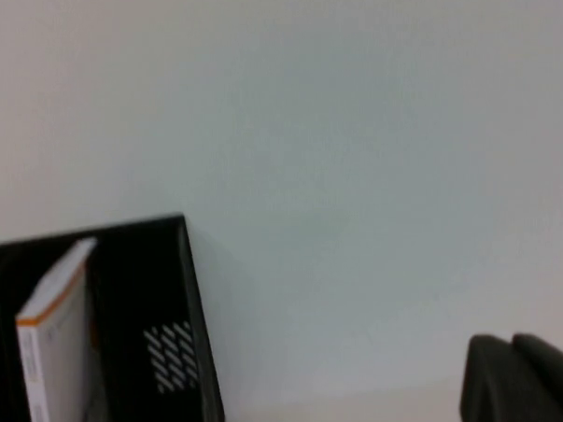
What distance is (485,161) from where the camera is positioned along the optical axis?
23.46 inches

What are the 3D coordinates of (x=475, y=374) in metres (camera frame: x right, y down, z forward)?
(0.038, 0.032, 0.112)

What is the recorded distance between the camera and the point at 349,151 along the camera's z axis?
582 millimetres

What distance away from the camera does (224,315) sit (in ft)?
2.06

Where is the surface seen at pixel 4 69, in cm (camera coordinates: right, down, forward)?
(-25.8, -13.2, 53.5)

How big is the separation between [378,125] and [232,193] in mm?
165

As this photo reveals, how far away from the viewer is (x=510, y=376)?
0.312 feet

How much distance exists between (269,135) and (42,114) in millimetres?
218

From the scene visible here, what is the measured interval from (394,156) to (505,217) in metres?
0.14

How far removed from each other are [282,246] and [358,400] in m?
0.22

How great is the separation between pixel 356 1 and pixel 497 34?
143mm

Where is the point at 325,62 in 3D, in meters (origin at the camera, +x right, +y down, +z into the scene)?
(0.043, -0.145, 0.556)

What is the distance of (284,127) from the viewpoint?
57.1 centimetres

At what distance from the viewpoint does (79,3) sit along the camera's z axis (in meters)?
0.53

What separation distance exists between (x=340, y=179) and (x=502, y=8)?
0.739 feet

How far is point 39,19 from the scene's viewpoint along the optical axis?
0.53 meters

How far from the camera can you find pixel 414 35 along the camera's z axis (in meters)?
0.56

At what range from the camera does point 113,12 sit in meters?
0.53
